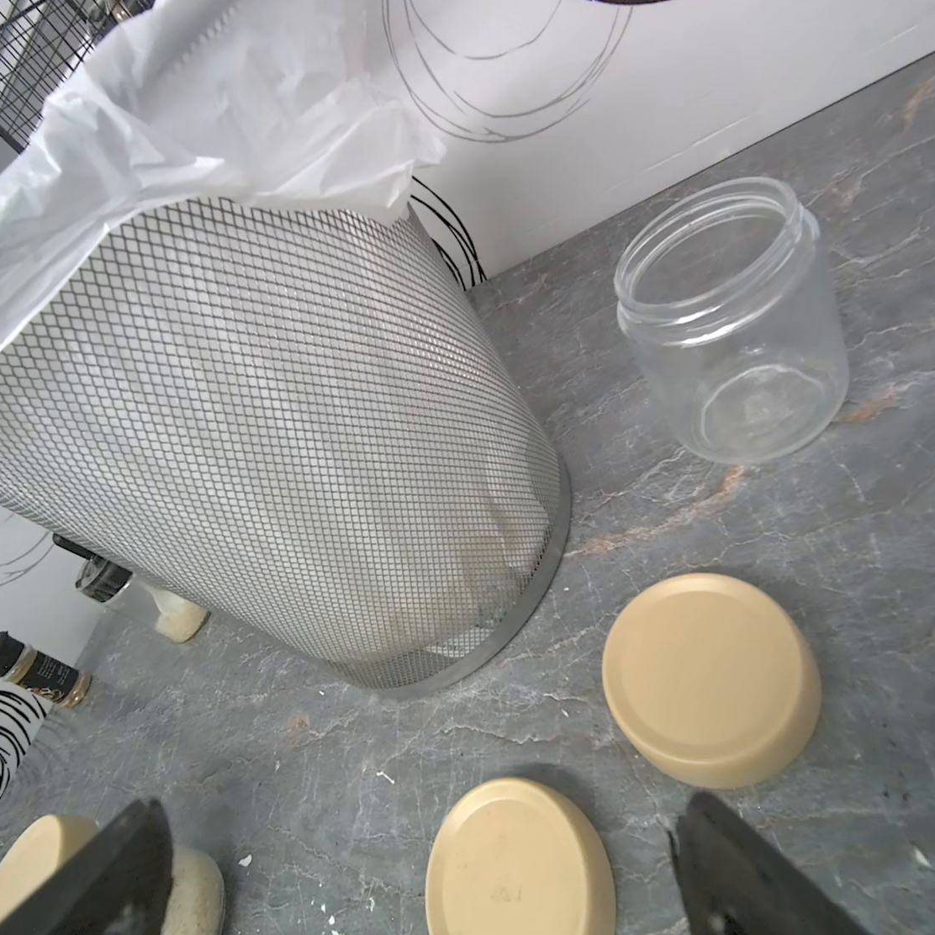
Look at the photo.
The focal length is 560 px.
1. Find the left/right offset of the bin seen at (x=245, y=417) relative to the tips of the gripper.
Approximately 7.0 cm to the left.
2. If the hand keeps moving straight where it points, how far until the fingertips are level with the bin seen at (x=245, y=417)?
14.1 cm ahead.
